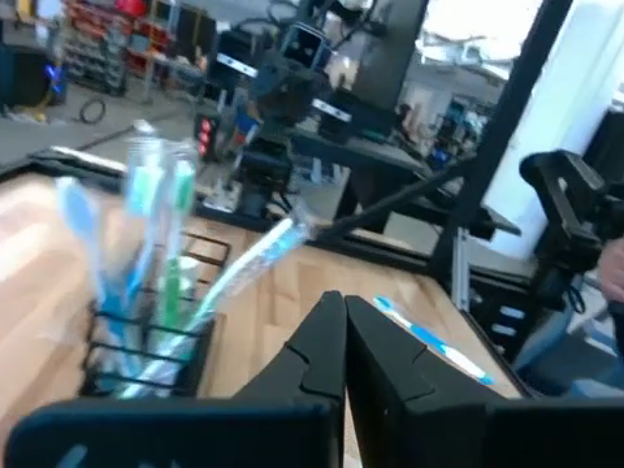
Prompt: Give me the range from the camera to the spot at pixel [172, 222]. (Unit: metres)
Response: I'd estimate 0.254 m.

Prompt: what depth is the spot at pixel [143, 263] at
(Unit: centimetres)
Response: Estimated at 25.4 cm.

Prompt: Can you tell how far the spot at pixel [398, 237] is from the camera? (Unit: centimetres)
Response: 67.4 cm from the camera.

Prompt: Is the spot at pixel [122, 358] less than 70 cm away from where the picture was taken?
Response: Yes

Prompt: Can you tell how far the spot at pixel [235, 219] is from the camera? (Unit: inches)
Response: It's about 22.2 in away.

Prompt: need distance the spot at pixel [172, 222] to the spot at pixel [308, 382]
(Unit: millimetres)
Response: About 212 mm.

